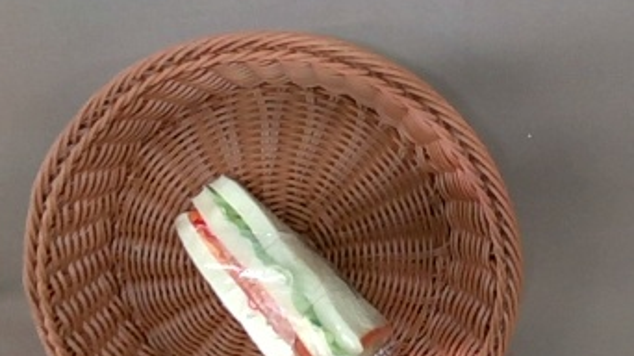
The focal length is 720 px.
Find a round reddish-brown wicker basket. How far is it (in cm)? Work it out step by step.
Position in the image: (115, 169)
Endpoints: (26, 263), (521, 263)
Span in pixels = 521 - 26 = 495 px
Real span ~ 29.5 cm
Distance from the camera = focal length * real span / span in pixels = 720 * 29.5 / 495 = 42.9 cm
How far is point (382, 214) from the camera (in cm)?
46.2
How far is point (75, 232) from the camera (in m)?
0.444
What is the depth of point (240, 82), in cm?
43.9
